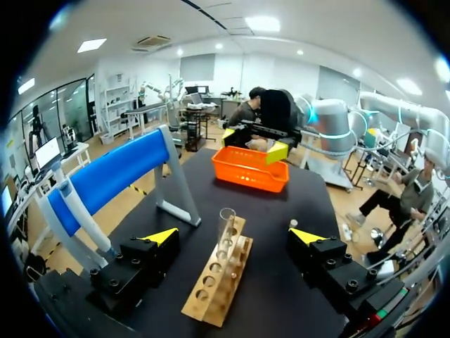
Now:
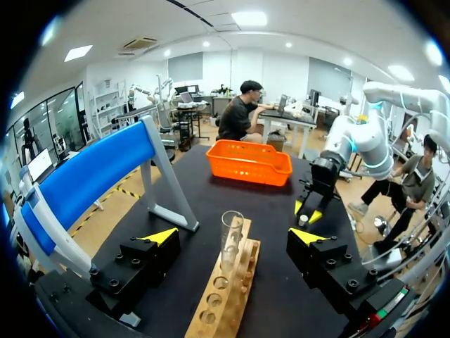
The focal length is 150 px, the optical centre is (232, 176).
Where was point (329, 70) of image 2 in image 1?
[338, 80]
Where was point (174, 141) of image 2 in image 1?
[181, 140]
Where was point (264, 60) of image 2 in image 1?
[275, 66]
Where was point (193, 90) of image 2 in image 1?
[203, 91]
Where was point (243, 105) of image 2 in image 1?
[251, 110]
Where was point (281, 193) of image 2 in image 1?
[278, 198]
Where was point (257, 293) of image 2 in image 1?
[246, 284]
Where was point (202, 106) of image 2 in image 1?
[210, 108]
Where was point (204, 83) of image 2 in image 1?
[214, 84]
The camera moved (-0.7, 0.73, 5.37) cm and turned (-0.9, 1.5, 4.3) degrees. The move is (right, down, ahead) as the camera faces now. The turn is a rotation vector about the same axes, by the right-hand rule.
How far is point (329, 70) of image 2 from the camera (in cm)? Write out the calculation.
Same point in image 1: (338, 80)
Lens distortion: too large to triangulate
Depth by eye ≈ 328.4 cm
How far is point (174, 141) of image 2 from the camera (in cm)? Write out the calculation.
Same point in image 1: (181, 140)
Lens distortion: small
Corrected for the turn = (181, 140) rotated by (0.9, -1.5, -4.3) degrees = (174, 141)
Parallax in x = 174 − 174 = 0 px, too small to triangulate
Depth by eye ≈ 242.5 cm
